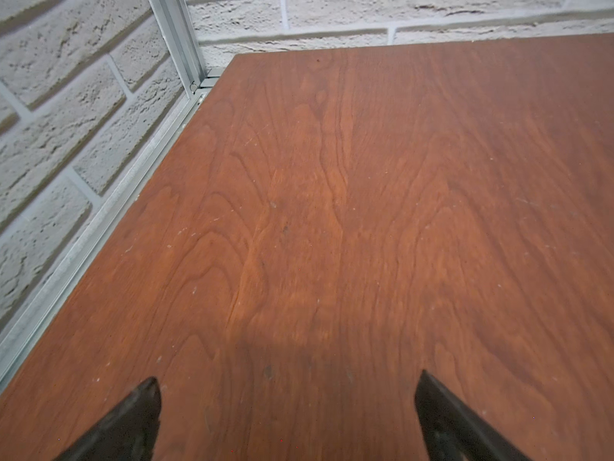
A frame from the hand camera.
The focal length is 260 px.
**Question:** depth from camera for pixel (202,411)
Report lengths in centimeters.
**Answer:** Its depth is about 12.6 centimeters.

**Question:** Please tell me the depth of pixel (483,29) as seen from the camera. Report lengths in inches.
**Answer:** I'd say 13.2 inches.

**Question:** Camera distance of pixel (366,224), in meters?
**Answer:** 0.185 meters, roughly.

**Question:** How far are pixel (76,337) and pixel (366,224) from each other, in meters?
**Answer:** Close to 0.205 meters.

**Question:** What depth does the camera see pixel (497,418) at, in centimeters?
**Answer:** I'd say 11.8 centimeters.

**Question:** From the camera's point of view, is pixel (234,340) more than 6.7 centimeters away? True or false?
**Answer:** True.

